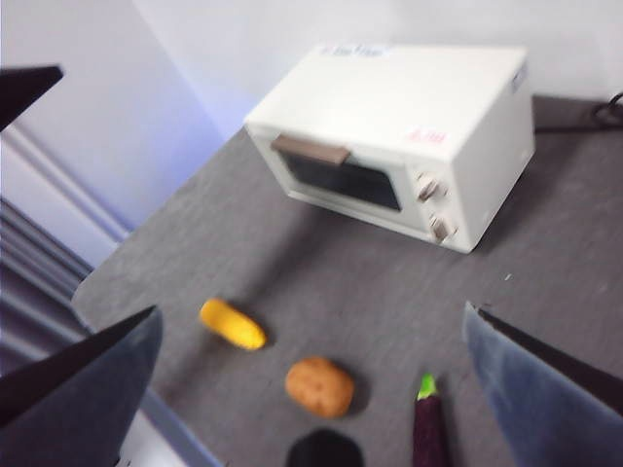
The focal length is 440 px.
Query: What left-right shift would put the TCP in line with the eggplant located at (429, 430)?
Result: The horizontal offset in the image from the tool tip to the eggplant located at (429, 430) is 11.9 cm right.
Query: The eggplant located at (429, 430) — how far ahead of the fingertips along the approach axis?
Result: The along-axis distance from the fingertips to the eggplant located at (429, 430) works out to 24.7 cm.
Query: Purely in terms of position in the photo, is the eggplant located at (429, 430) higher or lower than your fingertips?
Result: The eggplant located at (429, 430) is lower in the photo.
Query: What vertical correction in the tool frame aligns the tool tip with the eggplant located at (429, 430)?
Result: The vertical component of the eggplant located at (429, 430)'s offset from the gripper axis, in the wrist image, is 29.7 cm down.
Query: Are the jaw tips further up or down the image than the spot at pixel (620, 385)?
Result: The jaw tips are further up in the image.
